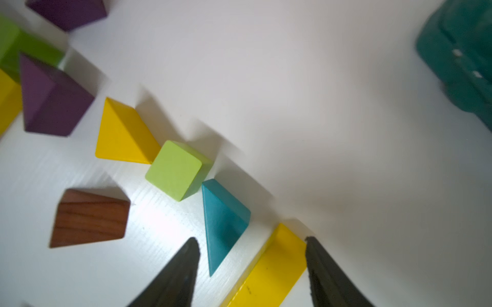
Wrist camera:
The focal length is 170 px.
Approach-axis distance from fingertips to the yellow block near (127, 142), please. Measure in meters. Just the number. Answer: 0.048
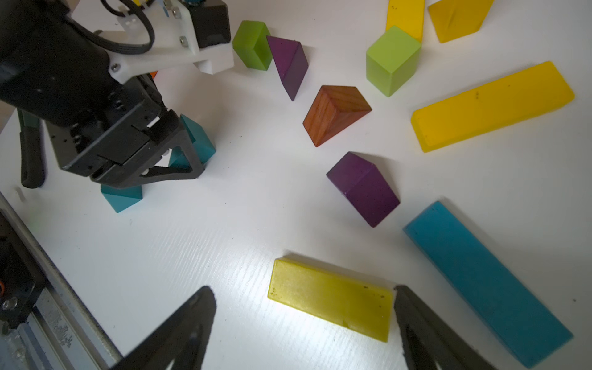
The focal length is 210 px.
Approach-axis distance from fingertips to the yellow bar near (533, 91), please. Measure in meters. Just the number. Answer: 0.089
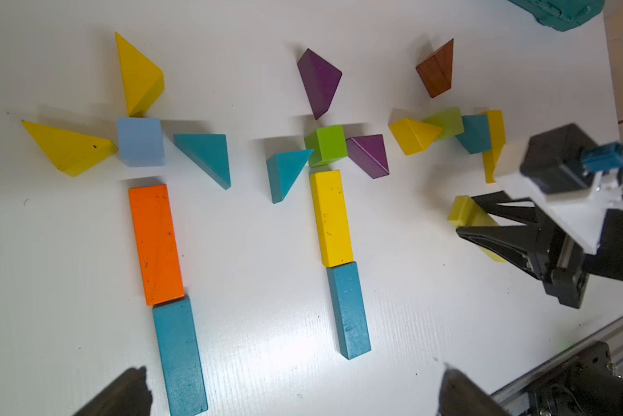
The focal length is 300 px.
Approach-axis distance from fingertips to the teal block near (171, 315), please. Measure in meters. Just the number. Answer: 0.120
